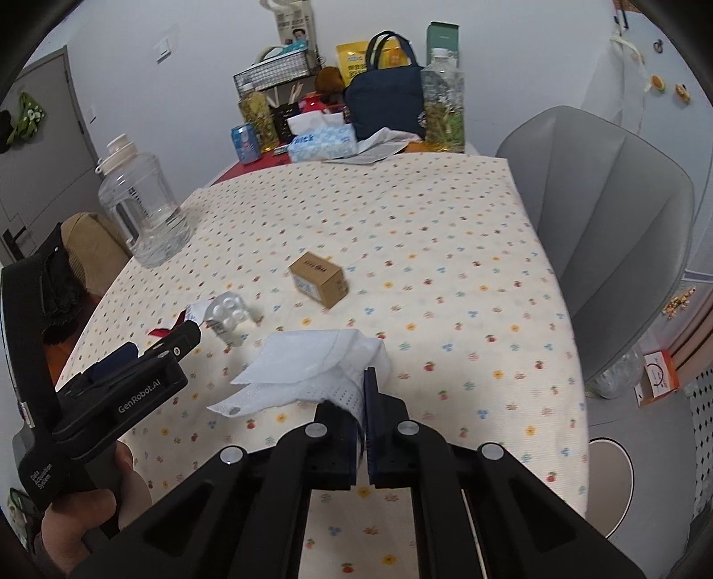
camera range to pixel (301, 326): 238 mm.
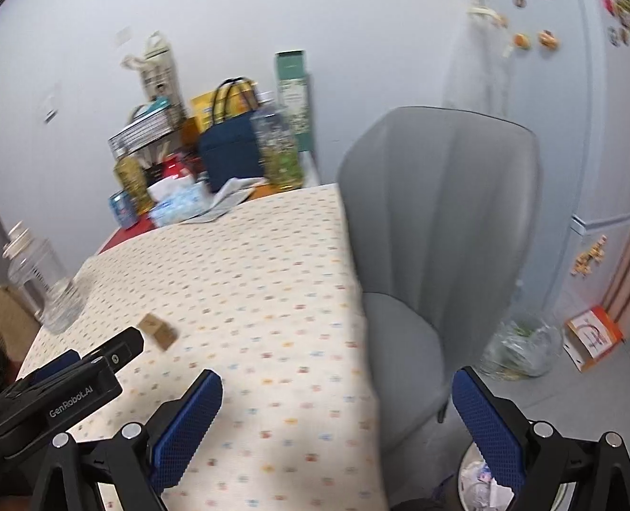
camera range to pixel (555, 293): 762 mm.
